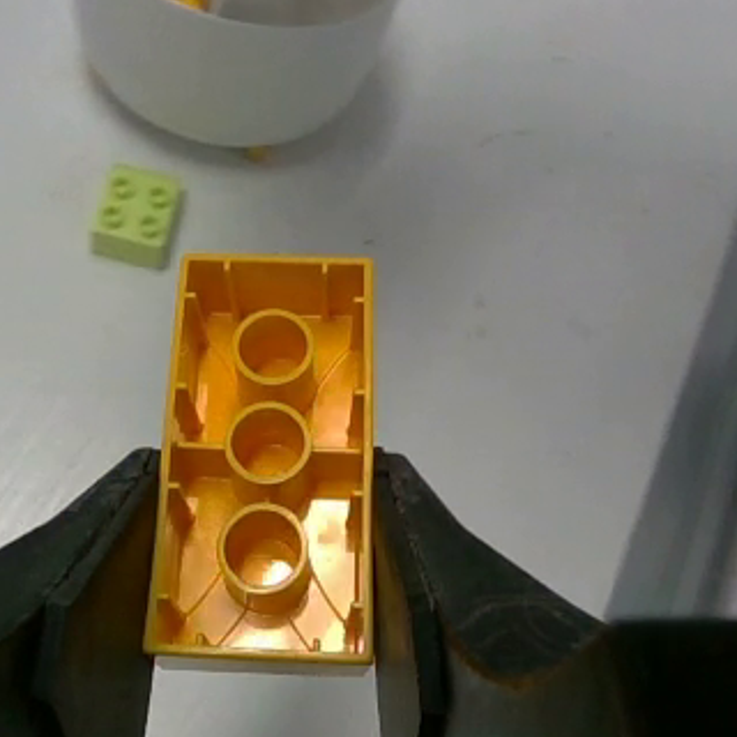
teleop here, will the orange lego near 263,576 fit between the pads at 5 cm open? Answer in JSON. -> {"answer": true}
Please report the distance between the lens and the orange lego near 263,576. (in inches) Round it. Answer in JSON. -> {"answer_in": 5}
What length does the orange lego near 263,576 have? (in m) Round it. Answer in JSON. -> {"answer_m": 0.06}
